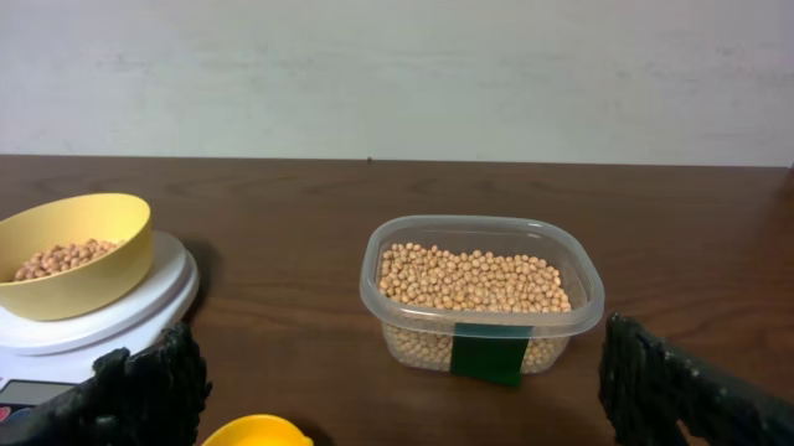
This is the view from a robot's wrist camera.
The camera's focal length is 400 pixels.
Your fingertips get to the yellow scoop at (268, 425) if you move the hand 6.9 centimetres left, 12.4 centimetres down and 8.2 centimetres forward.
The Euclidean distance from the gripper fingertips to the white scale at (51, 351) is 29.9 centimetres.
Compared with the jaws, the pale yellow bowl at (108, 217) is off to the left.
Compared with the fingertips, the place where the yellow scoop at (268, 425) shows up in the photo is lower.
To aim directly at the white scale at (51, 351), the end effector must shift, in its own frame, down.
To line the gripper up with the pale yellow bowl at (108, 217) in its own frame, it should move 24.4 centimetres left and 6.7 centimetres down.
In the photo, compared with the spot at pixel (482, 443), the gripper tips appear higher.
